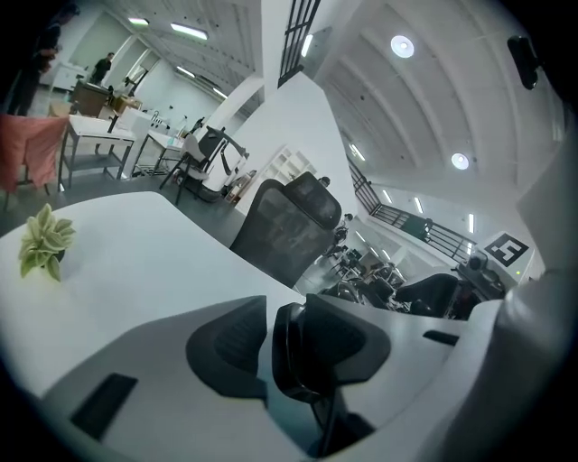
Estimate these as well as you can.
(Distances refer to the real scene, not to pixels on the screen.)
**Tell me how far it is between the spot at x=183, y=294 and the spot at x=253, y=185. No need to be exact.**
3.0 m

**Tell me how far it is between the spot at x=360, y=190 and the spot at x=377, y=136. No need to be exact.**
2.8 m

**Tell me how far it is between the spot at x=189, y=150 and the spot at x=181, y=261. No need to be exact.**
1.8 m

